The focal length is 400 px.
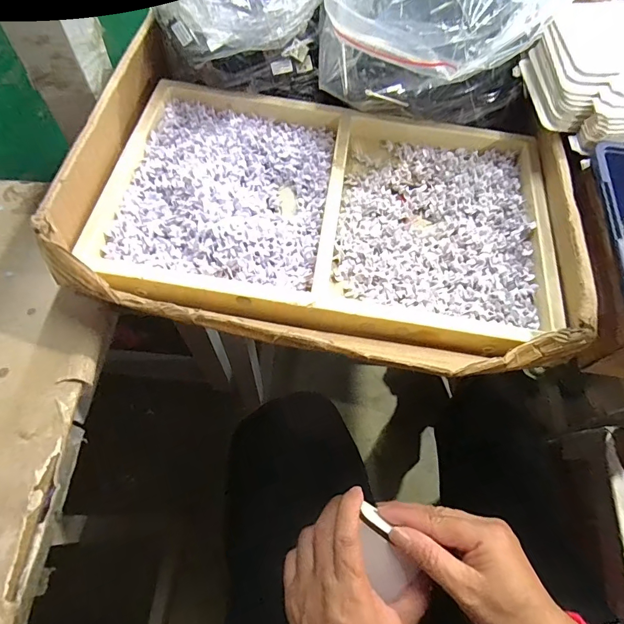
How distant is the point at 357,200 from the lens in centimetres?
31.5

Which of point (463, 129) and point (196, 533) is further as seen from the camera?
point (196, 533)

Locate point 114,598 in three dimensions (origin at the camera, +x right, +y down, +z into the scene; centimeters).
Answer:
(-38.4, 55.6, 77.2)

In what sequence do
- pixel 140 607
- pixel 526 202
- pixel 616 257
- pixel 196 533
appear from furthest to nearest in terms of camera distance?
pixel 196 533 → pixel 140 607 → pixel 526 202 → pixel 616 257

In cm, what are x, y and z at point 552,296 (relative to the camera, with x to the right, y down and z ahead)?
(16.2, -1.1, 27.3)

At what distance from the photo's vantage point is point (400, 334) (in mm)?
268

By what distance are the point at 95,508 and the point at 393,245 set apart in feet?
2.846

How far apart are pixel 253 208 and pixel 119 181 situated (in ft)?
0.333

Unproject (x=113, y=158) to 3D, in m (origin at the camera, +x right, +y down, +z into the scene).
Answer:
(-0.147, -0.114, 0.297)

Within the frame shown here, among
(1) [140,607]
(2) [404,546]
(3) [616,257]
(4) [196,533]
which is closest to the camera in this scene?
(3) [616,257]

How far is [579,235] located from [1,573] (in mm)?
387

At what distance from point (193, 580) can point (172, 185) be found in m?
0.889

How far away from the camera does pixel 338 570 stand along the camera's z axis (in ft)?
0.930

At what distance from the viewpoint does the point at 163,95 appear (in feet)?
1.107

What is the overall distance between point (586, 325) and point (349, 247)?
157mm

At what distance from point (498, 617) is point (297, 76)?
41.7 cm

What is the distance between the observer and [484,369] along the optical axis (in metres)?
0.241

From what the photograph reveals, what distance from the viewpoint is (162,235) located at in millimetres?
279

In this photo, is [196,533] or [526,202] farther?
[196,533]

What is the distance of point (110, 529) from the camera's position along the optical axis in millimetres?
828

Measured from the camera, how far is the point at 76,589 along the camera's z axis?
28.84 inches

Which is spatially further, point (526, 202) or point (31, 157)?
point (31, 157)

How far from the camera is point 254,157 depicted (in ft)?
1.034
